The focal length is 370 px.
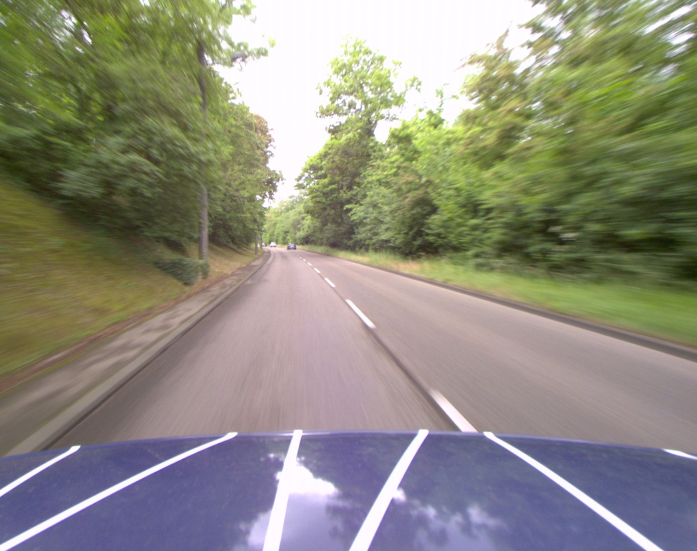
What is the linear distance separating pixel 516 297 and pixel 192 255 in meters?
14.2

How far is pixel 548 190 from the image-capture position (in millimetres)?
10001

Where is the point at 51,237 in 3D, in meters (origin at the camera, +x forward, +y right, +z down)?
(7.89, -7.12, -0.88)

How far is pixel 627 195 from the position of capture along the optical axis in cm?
731

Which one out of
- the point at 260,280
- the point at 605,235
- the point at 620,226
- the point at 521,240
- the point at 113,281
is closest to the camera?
the point at 620,226

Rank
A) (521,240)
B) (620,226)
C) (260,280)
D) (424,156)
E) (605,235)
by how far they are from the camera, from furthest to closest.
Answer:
(424,156) → (260,280) → (521,240) → (605,235) → (620,226)

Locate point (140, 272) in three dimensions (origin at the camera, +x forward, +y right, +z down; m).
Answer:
(10.14, -6.13, -0.07)

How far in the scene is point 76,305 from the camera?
20.6 feet

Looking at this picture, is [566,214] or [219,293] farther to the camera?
[219,293]

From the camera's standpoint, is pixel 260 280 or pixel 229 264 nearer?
pixel 260 280

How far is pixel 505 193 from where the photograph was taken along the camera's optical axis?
10.4 meters

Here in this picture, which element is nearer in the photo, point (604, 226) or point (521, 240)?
point (604, 226)

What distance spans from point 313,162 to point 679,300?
3520 centimetres

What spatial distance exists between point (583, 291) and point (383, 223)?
14615mm

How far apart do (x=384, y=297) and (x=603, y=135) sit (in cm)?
639

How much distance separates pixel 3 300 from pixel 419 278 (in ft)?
41.2

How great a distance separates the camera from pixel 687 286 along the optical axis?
753 centimetres

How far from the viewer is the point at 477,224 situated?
1350cm

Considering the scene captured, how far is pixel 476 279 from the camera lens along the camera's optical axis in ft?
39.5

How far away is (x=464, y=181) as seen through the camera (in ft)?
48.1

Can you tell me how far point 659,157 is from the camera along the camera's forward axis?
7.45 m

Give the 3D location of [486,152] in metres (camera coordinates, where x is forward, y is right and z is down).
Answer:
(15.20, 5.27, -4.90)

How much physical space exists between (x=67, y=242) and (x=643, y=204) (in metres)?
12.8
